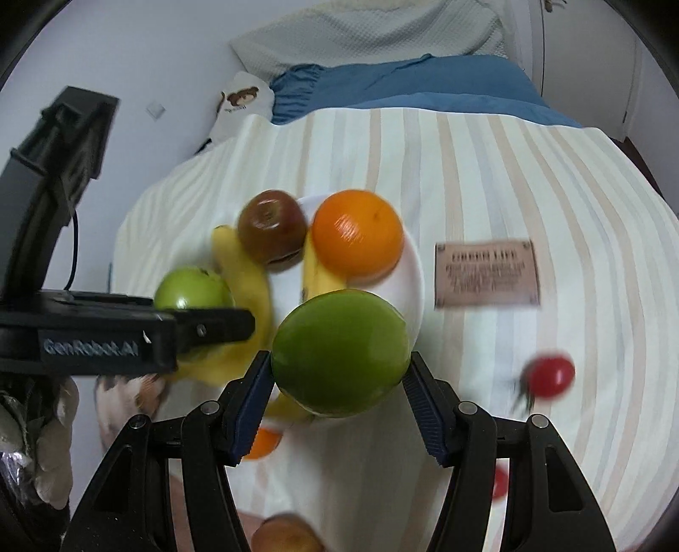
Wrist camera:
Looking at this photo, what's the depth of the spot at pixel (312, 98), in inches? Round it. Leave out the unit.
38
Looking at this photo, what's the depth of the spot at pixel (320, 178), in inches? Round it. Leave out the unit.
11
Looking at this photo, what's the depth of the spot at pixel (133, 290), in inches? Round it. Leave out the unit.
12
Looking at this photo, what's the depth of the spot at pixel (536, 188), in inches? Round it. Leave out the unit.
6
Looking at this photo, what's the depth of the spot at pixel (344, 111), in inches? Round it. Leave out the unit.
11
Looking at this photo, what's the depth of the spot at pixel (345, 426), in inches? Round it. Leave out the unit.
7
